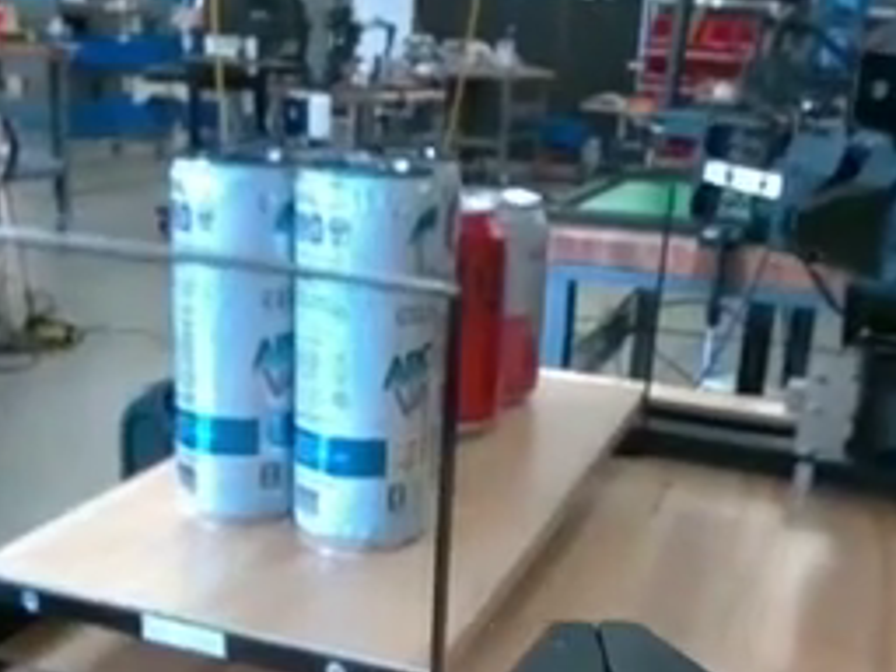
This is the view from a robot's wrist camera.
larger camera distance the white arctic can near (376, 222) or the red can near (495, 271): the red can
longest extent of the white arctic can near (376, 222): 16.1 cm
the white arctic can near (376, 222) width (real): 5.9 cm
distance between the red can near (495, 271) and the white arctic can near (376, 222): 19.9 cm
